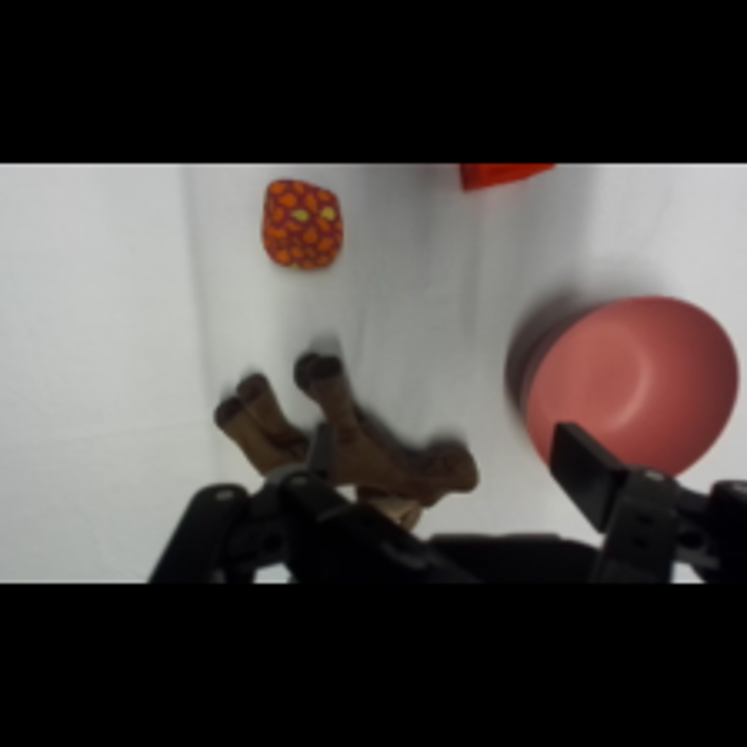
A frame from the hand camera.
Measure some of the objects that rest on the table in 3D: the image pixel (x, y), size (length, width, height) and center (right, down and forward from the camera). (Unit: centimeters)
- orange patterned beanbag: [301, 221]; [6.6, 6.2, 4.0]; [-5.5, -11.9, 33.2] cm

